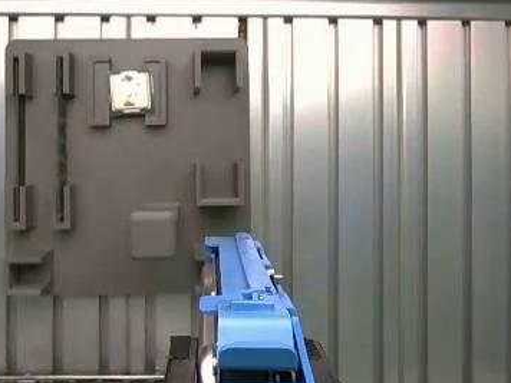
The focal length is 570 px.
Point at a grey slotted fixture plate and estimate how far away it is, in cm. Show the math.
Pixel: (122, 178)
Endpoints: (126, 41), (128, 294)
Span in pixels = sqrt((128 - 126)^2 + (294 - 41)^2) = 253 px
Actual span: about 21.4 cm
Depth = focal length * actual span / span in pixels = 570 * 21.4 / 253 = 48.2 cm
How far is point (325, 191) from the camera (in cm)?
49.6
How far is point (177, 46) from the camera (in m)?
0.483
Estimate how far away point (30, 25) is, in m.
0.488
